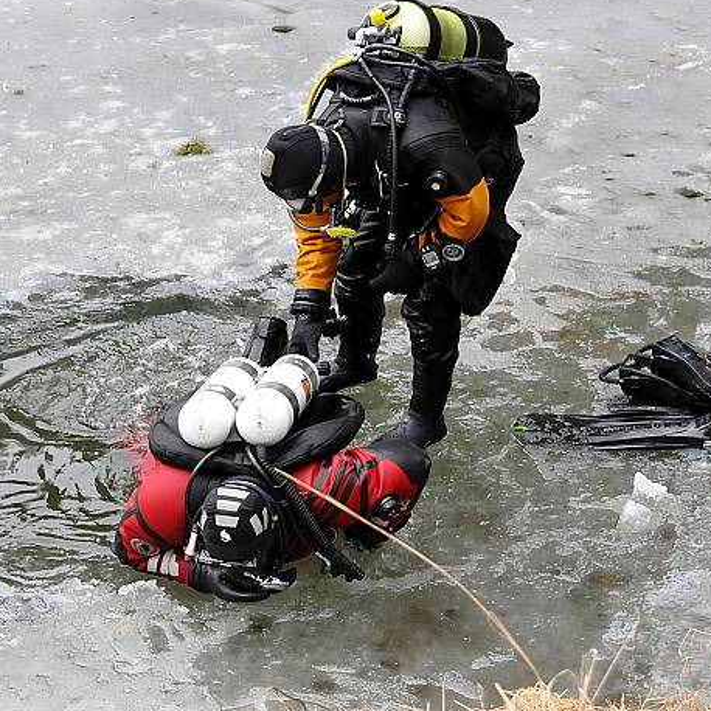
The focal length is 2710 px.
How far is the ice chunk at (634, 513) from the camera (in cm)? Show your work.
Edge pixels: (619, 515), (652, 515)
Physical span ≈ 10.2 cm
Span in the image = 652 − 619 = 33 px
Depth = focal length × physical span / span in the image = 2710 × 10.2 / 33 = 837.6 cm
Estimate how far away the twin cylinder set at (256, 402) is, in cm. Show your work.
Edge pixels: (183, 404), (311, 399)
Physical span ≈ 35.8 cm
Span in the image = √((311 − 183)² + (404 − 399)²) = 128 px
Depth = focal length × physical span / span in the image = 2710 × 35.8 / 128 = 758.0 cm
